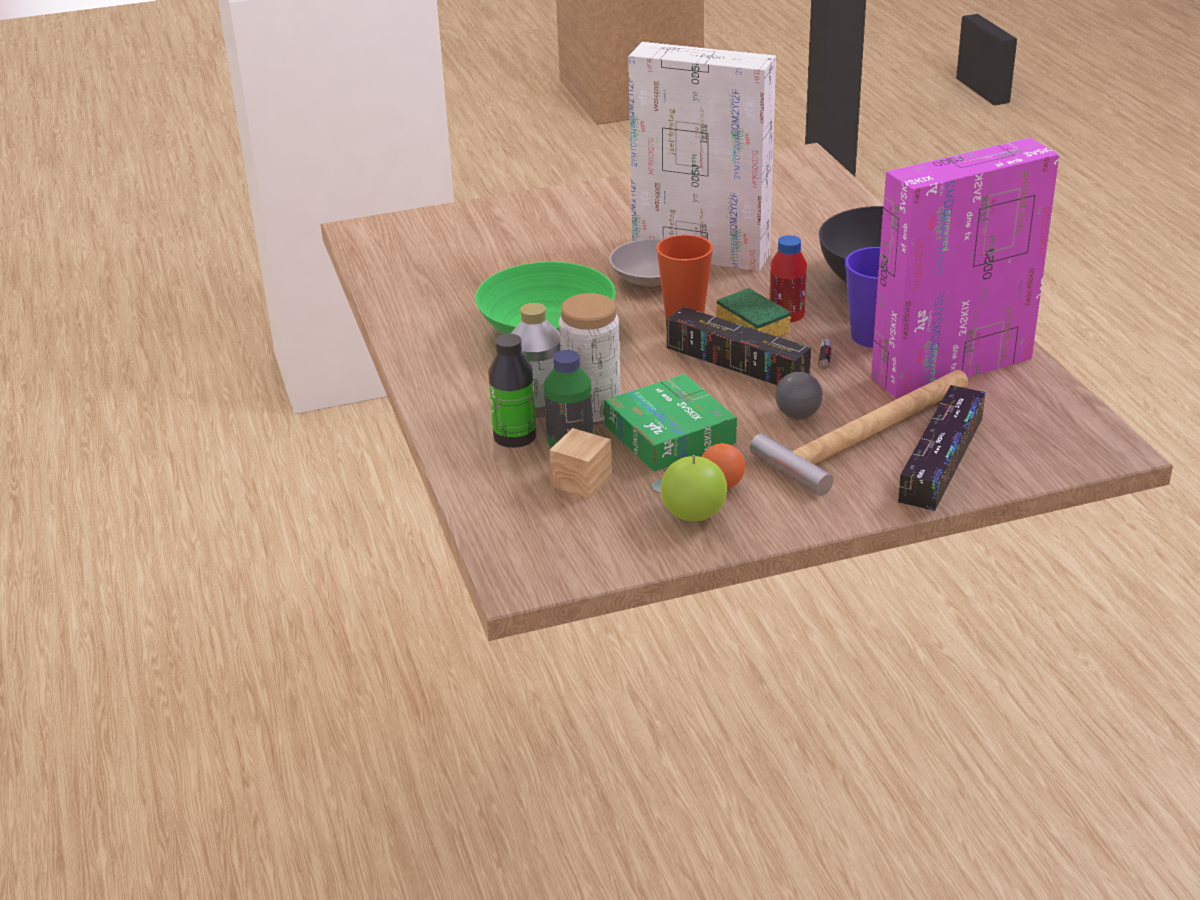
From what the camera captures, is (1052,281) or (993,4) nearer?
(1052,281)

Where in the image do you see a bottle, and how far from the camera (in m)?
(567,397), 1.899 m

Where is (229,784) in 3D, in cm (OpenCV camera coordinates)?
(-60.9, 55.0, 271.4)

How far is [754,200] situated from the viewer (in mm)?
2244

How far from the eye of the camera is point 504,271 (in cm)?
221.3

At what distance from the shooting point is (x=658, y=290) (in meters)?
2.265

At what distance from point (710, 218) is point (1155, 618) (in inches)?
50.20

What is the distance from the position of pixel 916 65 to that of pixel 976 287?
3508mm

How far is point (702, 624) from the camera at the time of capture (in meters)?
3.017

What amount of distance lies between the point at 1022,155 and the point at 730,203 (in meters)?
0.456

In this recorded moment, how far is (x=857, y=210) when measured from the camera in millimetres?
2299

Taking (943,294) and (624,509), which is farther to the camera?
(943,294)

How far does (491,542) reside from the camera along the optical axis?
70.82 inches

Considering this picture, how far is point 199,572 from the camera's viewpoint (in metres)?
3.190

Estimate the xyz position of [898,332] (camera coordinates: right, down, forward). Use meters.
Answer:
(0.356, -0.140, 1.970)

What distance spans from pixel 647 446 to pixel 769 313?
341 mm

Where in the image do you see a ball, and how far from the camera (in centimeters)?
[798,395], 194.8 centimeters

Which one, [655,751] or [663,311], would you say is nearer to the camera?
[663,311]

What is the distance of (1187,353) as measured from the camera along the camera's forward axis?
3760 millimetres
